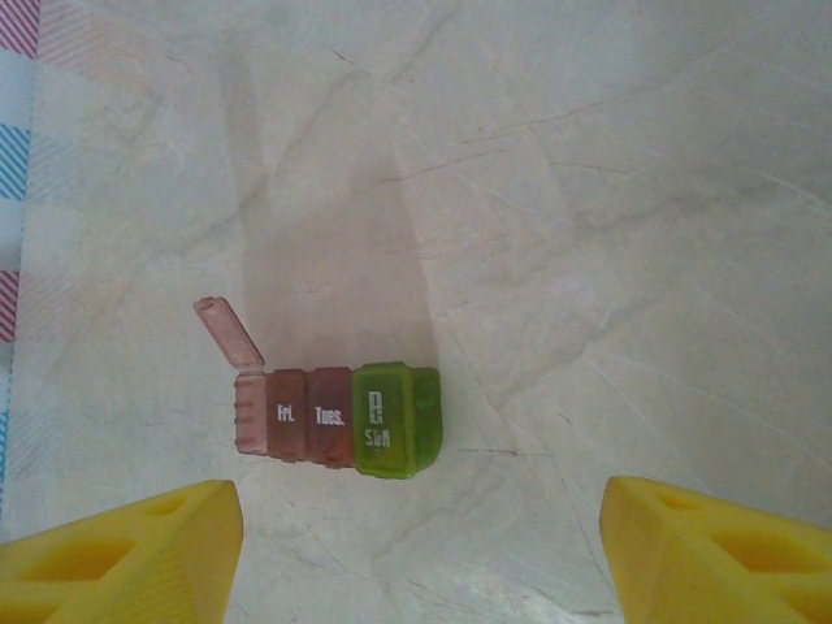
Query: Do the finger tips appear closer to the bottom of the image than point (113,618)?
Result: No
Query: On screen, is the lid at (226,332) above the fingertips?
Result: Yes
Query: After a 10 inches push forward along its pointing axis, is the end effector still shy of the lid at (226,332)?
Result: No
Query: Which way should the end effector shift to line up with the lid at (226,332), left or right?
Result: Left
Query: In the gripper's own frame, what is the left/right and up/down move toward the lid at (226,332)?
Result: Left by 3.4 inches and down by 1.6 inches
